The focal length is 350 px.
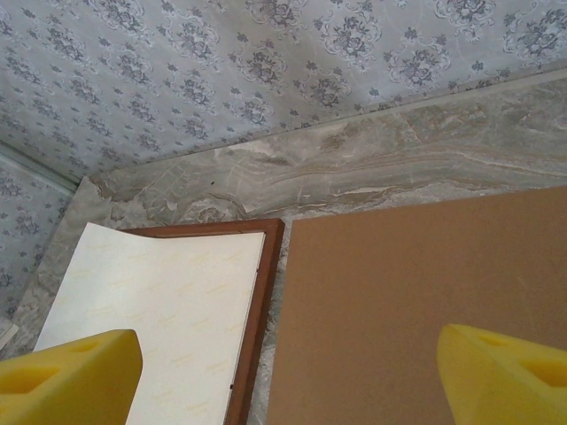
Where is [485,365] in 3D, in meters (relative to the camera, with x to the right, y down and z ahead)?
(0.043, 0.032, 0.072)

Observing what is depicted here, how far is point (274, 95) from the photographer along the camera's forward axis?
1.542 ft

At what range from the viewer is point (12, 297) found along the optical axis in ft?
2.29

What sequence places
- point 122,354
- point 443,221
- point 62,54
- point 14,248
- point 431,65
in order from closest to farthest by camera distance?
point 122,354 → point 443,221 → point 431,65 → point 62,54 → point 14,248

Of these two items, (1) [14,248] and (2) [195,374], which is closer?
(2) [195,374]

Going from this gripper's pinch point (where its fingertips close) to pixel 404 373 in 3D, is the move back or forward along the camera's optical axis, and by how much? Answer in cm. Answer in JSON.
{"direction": "forward", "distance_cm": 19.5}

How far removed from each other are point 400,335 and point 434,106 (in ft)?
0.85

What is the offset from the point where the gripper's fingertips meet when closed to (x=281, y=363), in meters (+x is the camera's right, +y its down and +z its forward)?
(-0.004, 0.115, 0.252)

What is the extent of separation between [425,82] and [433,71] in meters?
0.02

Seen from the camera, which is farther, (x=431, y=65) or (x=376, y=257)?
(x=431, y=65)

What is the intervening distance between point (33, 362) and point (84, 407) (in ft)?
0.05

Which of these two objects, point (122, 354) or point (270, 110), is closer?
point (122, 354)

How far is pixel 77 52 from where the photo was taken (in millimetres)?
459

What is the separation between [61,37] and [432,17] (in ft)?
1.47

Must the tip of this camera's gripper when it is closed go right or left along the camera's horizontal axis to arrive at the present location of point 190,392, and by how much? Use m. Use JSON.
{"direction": "left", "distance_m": 0.106}

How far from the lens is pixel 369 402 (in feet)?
0.95

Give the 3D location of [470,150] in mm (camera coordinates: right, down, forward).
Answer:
(191, -64, 352)

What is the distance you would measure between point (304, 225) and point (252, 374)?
171 millimetres

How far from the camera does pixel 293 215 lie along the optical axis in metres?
0.43

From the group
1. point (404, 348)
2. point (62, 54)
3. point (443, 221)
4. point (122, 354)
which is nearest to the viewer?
point (122, 354)

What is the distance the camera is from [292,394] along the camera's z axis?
325mm

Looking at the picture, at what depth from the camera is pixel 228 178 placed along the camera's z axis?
521 mm

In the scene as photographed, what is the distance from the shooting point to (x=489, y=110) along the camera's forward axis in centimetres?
36.4

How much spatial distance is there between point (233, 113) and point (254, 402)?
382mm

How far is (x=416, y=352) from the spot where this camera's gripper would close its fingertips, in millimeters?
241

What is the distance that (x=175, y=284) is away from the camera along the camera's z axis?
1.538 feet

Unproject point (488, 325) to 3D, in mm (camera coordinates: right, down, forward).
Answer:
(164, 90, 275)
